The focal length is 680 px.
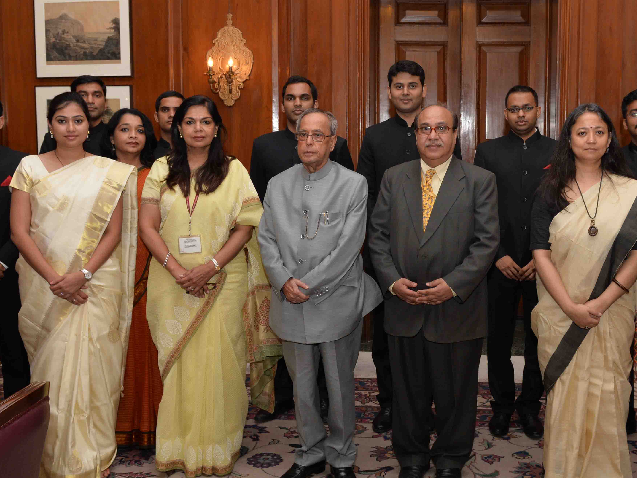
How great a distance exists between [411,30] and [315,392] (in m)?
4.53

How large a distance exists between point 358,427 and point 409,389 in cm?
85

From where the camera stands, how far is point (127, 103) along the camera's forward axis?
594 cm

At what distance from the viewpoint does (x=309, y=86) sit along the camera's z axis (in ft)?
13.1

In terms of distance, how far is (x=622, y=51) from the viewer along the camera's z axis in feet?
17.9

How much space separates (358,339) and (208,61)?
337cm

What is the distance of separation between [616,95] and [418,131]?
3118mm

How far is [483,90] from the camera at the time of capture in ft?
21.7

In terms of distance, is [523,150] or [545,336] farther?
[523,150]

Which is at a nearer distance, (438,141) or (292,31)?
(438,141)

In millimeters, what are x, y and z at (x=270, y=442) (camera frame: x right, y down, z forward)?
(-254, 1089, 3650)

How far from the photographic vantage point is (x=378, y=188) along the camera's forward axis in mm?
3935

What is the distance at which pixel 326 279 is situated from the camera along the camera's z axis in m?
2.99

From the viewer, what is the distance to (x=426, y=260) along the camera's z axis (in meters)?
3.02

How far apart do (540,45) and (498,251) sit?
3.76 m

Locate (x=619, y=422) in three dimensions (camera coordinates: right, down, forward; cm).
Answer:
(124, 76, 273)

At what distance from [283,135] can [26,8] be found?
3306mm

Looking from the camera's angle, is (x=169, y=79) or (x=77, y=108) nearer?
(x=77, y=108)

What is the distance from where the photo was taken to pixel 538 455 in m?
3.37

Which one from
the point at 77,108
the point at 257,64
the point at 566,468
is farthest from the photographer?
the point at 257,64

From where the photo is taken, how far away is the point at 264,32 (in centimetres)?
570

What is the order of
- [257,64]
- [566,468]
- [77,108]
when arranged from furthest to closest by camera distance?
[257,64] > [77,108] > [566,468]

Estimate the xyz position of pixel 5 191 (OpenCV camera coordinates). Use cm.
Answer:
(-162, -25, 367)
